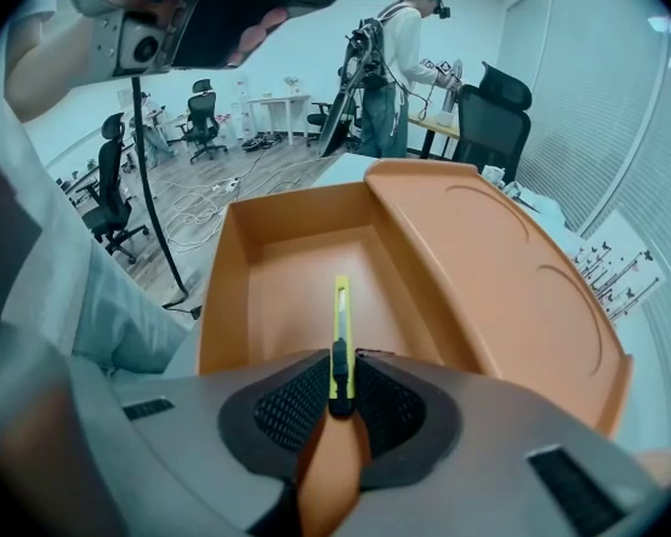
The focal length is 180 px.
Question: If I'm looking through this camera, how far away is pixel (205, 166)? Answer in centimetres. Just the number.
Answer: 222

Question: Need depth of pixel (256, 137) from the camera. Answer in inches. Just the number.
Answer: 107

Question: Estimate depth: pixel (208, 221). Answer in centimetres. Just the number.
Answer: 143

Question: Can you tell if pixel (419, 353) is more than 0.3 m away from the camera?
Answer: No

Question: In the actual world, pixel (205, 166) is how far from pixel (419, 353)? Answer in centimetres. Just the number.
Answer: 334

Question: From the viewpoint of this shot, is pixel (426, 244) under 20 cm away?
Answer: Yes

